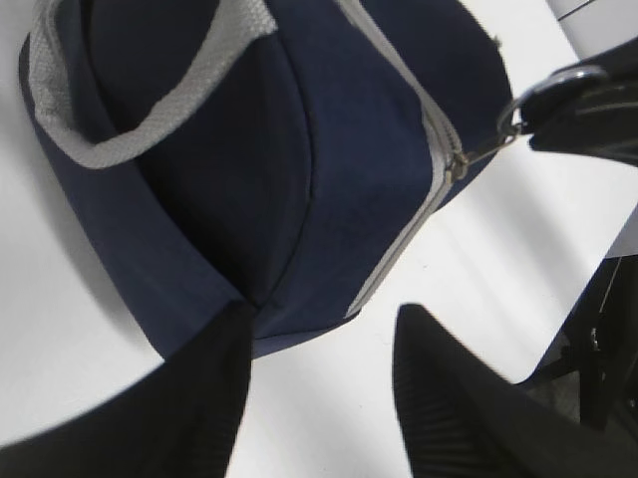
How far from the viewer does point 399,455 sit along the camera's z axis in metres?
0.377

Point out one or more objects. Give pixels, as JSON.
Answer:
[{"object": "grey handle", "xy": [131, 139]}, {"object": "dark stand", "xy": [598, 349]}]

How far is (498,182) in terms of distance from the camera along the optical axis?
0.496 metres

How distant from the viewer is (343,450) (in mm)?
357

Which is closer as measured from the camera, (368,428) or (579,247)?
(368,428)

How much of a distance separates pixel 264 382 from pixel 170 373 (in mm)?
272

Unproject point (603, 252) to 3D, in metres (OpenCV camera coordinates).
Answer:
(0.317, 0.033, 0.553)

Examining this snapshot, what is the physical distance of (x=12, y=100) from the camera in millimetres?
303

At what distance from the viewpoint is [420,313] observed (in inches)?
4.39

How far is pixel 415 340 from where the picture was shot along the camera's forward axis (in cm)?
10.1

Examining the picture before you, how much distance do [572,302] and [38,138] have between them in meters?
0.499

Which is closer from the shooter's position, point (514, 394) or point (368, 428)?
point (514, 394)

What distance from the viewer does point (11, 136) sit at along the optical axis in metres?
0.298

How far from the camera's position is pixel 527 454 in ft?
0.199

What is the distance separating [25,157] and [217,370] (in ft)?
0.905

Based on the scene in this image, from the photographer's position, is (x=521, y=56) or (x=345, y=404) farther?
(x=521, y=56)

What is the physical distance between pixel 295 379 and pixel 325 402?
0.029 meters

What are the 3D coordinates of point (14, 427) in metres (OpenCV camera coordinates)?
(-0.166, 0.112, 0.269)
